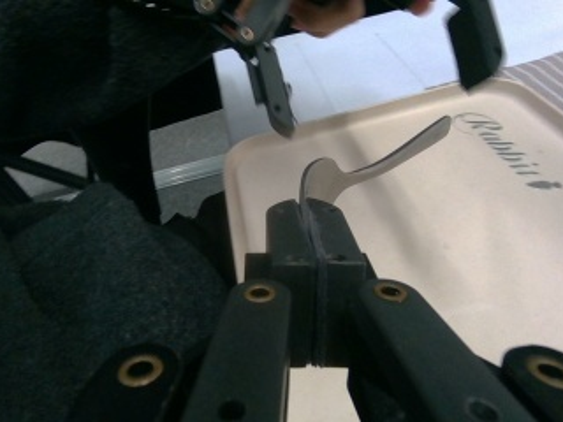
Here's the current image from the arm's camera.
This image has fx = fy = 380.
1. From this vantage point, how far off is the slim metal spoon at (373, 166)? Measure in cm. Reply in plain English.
The slim metal spoon at (373, 166) has a depth from the camera of 30.5 cm.
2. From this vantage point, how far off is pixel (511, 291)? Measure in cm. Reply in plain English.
Pixel (511, 291) has a depth from the camera of 22.0 cm.
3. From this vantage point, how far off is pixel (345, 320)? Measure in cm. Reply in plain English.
Pixel (345, 320) has a depth from the camera of 8.2 cm.
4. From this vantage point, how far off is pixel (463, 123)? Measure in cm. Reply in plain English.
Pixel (463, 123) has a depth from the camera of 32.6 cm.
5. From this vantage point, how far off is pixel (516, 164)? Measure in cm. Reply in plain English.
Pixel (516, 164) has a depth from the camera of 28.4 cm.
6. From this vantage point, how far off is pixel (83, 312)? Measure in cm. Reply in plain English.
Pixel (83, 312) has a depth from the camera of 23.1 cm.
